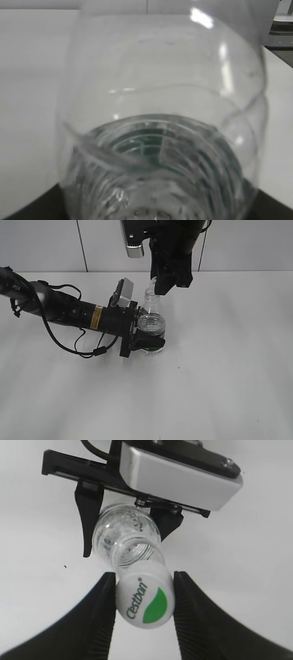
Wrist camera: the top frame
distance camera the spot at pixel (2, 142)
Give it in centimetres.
19.8 centimetres.
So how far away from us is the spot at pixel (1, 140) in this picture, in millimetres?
200 millimetres.
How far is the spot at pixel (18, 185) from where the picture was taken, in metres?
0.164 metres.
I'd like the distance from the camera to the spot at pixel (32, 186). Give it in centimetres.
16.4 centimetres.
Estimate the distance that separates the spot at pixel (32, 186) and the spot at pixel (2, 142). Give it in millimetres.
60 millimetres.
